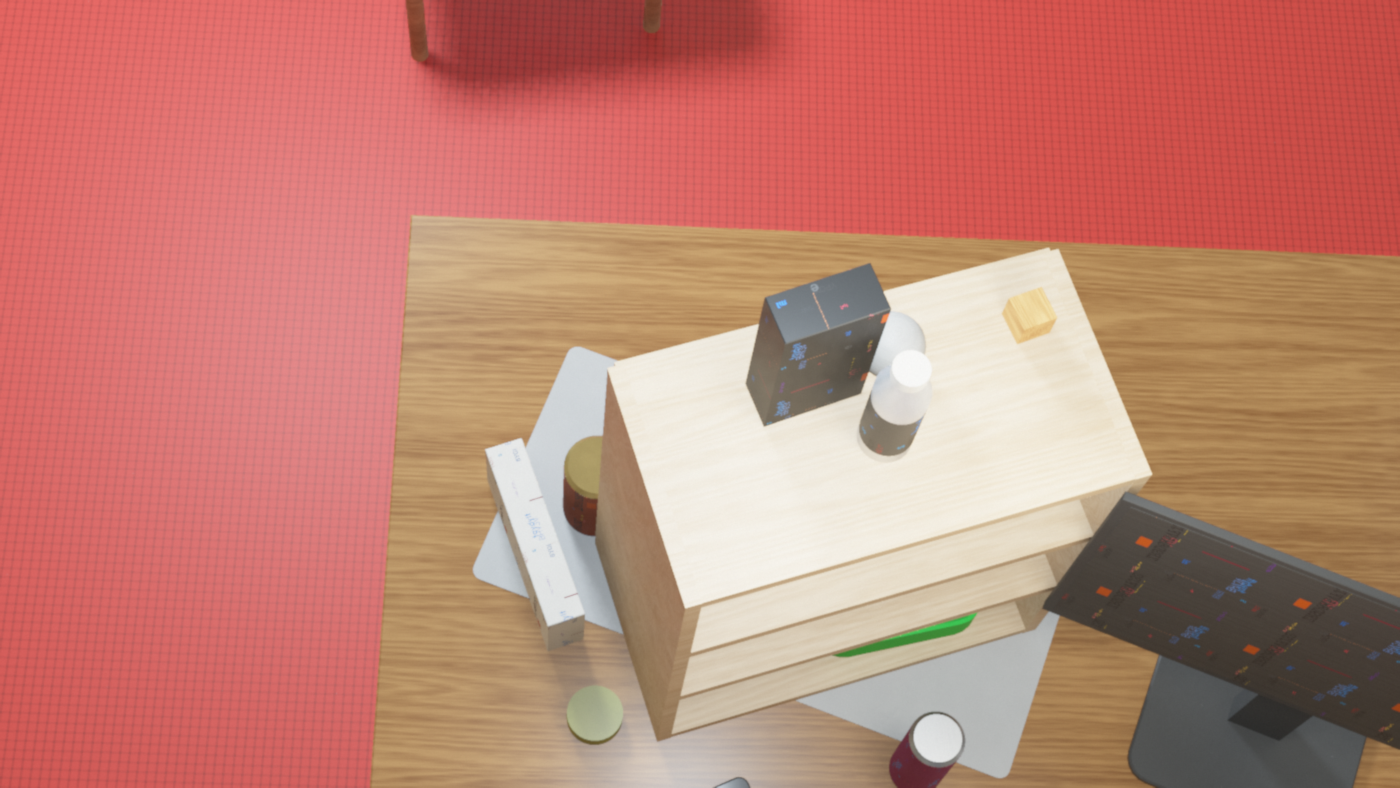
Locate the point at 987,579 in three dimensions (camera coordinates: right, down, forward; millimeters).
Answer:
(272, 175, 2031)

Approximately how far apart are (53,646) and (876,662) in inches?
56.27

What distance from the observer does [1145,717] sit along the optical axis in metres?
2.147

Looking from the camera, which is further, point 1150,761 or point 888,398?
point 1150,761

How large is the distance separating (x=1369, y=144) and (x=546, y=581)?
200.2 centimetres

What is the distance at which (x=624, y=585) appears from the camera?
203.9 cm

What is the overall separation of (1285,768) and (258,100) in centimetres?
199.8

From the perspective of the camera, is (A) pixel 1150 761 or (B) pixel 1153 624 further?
(A) pixel 1150 761

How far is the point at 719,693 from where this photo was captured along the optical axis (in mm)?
2121

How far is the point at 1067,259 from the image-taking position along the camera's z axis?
2350 millimetres

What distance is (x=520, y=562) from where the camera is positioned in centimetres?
212.9

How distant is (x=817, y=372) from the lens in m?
1.688

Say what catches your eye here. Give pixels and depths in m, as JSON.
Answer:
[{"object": "block", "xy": [1029, 315], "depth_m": 1.781}, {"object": "box", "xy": [535, 545], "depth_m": 2.088}]

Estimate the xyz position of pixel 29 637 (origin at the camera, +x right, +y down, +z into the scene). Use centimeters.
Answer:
(-95.5, 34.7, 306.0)

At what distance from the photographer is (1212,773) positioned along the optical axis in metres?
2.129

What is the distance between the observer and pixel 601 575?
2174mm

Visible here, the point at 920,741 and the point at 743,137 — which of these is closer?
the point at 920,741

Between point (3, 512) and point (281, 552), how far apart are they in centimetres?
40.8
